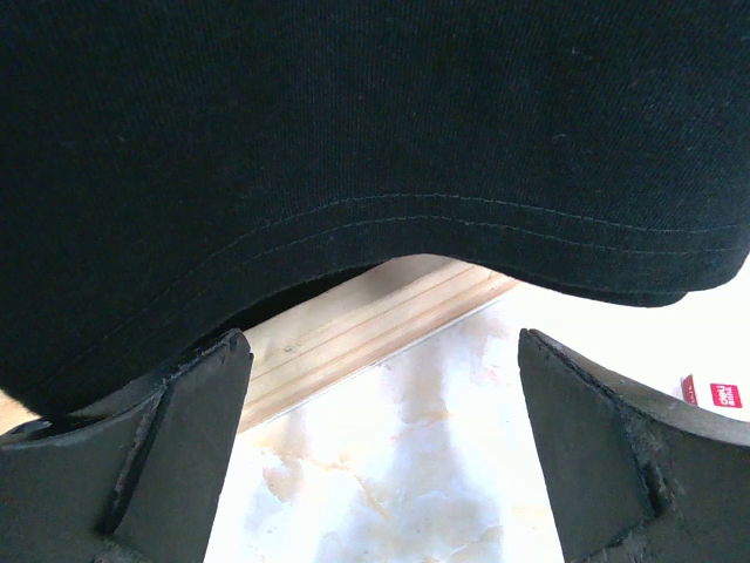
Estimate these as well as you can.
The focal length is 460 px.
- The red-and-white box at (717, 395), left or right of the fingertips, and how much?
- Right 0.140 m
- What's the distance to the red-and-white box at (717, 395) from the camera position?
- About 0.190 m
